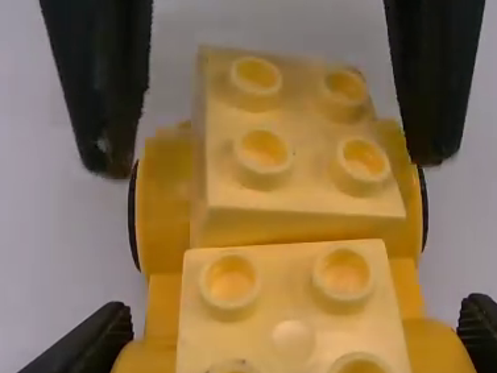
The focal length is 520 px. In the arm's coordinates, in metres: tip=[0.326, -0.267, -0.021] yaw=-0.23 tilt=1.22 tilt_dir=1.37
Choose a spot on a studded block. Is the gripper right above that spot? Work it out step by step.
Studded block: pixel (294, 339)
Where the gripper would land: (296, 328)
Offset right in the image ≈ 0.002 m
Offset up in the image ≈ -0.012 m
Image right, in the arm's axes = (cos(yaw), sin(yaw)) = (cos(-0.23), sin(-0.23)) = (0.974, -0.228)
Image up, in the arm's axes = (-sin(yaw), cos(yaw)) = (0.228, 0.974)
Move = offset right · image right + offset up · image up = 0.002 · (0.974, -0.228) + (-0.012) · (0.228, 0.974) = (-0.001, -0.012) m
Goal = tip + move = (0.326, -0.267) + (-0.001, -0.012) = (0.325, -0.279) m
Distance to move = √((-0.001)² + (-0.012)²) = 0.012 m
Lined up (within 0.02 m)? 0.012 < 0.02, so yes
